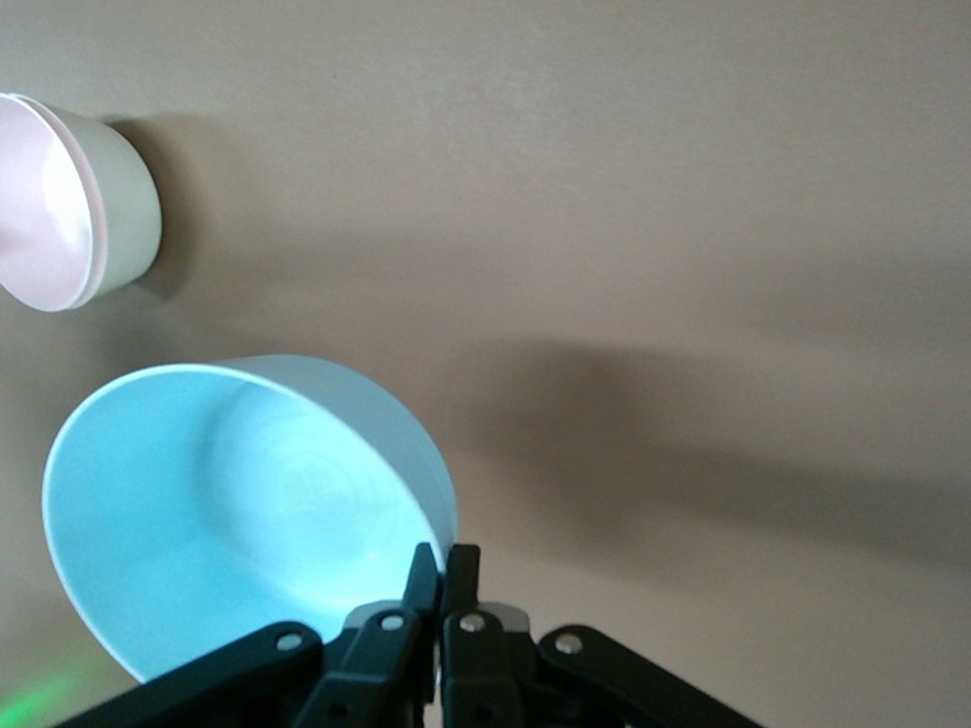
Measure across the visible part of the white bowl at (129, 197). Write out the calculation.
Actual size ≈ 10.7 cm
Edge pixels: (81, 116), (81, 305)
Size in pixels = 305 − 116 = 189 px
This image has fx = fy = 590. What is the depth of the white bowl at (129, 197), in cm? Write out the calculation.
Distance = focal length × actual size ÷ size in pixels = 590 × 10.7 ÷ 189 = 33.4 cm
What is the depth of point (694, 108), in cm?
23.1
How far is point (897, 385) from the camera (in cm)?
23.1
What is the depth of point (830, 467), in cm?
24.9
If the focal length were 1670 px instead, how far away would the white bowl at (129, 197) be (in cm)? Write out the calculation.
Distance = focal length × actual size ÷ size in pixels = 1670 × 10.7 ÷ 189 = 94.5 cm
